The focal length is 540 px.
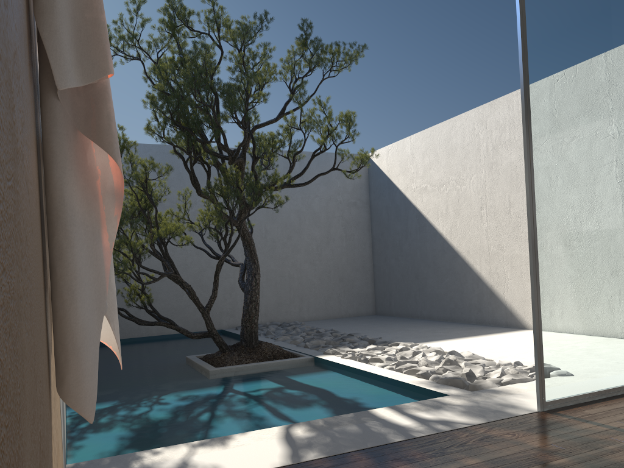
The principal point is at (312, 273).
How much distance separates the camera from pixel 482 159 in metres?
6.75

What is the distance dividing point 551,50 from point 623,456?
2.10 metres

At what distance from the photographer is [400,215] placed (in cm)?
843

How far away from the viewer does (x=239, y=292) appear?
27.1 ft

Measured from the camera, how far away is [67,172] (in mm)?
1111

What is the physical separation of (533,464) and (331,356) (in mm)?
2988

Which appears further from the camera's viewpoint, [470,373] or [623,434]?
[470,373]

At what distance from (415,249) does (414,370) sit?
434 centimetres

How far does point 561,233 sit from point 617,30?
130cm

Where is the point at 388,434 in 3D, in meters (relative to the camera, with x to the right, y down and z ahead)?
(0.37, 0.77, 2.58)

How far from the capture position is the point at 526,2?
2865 millimetres

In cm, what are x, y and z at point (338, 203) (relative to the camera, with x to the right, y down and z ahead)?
(44, -116, 899)

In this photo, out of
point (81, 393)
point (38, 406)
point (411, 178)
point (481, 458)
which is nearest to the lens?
point (38, 406)

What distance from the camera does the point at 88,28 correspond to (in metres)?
1.11

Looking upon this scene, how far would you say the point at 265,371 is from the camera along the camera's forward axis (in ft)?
15.5

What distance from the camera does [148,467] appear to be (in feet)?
7.57

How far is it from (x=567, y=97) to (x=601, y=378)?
5.20ft

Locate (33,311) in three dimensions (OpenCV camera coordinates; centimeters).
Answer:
(-35, 5, 68)

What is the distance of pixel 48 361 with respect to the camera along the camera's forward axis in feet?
3.52

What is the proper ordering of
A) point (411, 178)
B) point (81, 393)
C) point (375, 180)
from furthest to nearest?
1. point (375, 180)
2. point (411, 178)
3. point (81, 393)

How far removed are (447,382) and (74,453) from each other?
2279mm

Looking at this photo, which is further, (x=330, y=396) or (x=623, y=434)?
(x=330, y=396)
